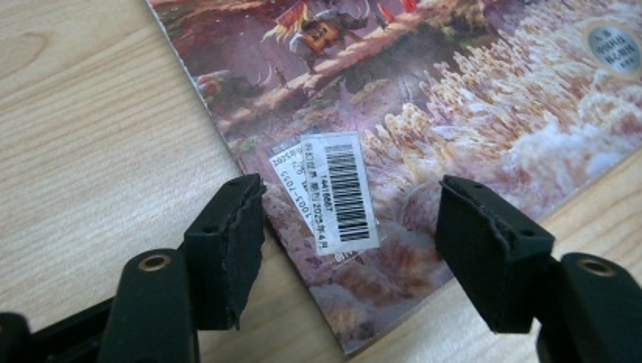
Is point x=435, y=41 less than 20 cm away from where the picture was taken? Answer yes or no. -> Yes.
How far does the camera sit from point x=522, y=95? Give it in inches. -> 5.0
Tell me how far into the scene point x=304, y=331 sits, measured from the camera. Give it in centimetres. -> 9.9
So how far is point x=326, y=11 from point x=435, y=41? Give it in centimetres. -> 4.4
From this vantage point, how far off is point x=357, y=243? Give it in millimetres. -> 103
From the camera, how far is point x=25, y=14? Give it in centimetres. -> 12.4
